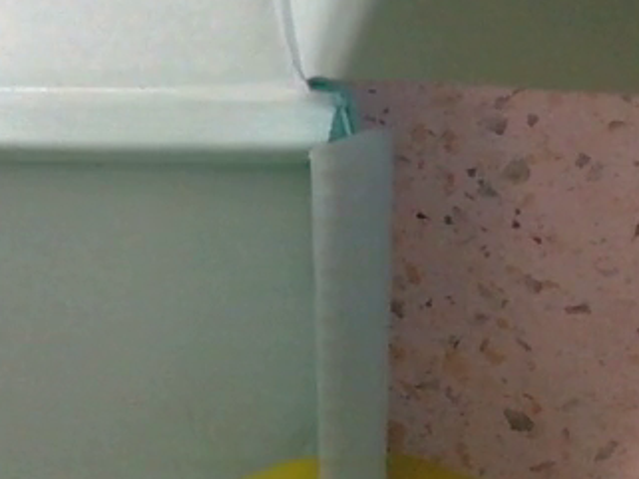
Q: So how far away from us is the spot at x=32, y=249 in this picture? I need it in cm. Roughly is fine.
A: About 12 cm.
Q: the camera and the spot at x=369, y=217 less than 5 cm apart?
A: No.
Q: How far off is the spot at x=562, y=472 from whoever took this picture? I need it in cm. Roughly is fine.
A: About 11 cm.
